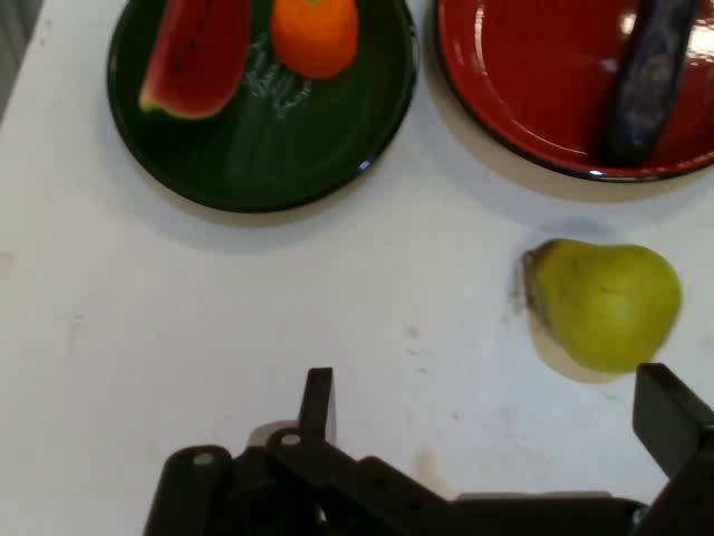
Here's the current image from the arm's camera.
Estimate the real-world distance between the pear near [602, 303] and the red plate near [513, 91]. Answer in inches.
~7.0 inches.
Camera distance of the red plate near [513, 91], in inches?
~19.0 inches.
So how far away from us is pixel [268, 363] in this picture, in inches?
~18.1 inches.
